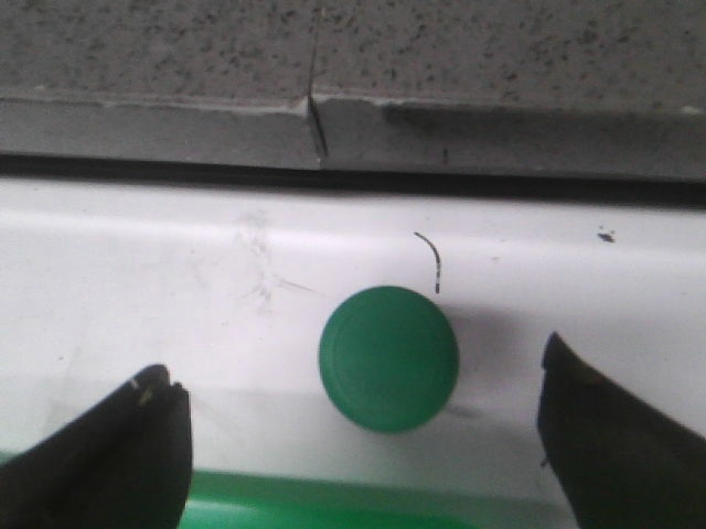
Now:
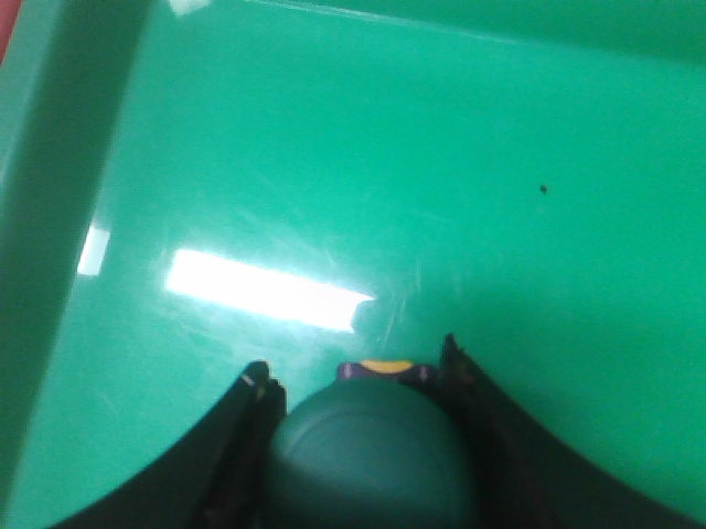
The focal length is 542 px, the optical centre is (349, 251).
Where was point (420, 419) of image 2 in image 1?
moved
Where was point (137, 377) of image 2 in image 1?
out of view
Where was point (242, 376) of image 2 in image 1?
on the gripper
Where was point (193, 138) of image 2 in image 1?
out of view
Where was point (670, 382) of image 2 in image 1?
out of view
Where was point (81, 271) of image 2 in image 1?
out of view
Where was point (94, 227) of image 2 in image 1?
out of view
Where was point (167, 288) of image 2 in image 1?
out of view
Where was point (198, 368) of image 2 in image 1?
out of view
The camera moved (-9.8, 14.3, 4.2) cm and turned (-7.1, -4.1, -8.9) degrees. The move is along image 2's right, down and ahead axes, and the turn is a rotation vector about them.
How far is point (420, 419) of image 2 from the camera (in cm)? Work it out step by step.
Same point in image 1: it moved, so can't triangulate
Depth by eye ≈ 9.4 cm
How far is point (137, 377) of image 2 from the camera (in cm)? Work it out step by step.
Same point in image 1: out of view, so can't triangulate
Depth by eye ≈ 17.7 cm
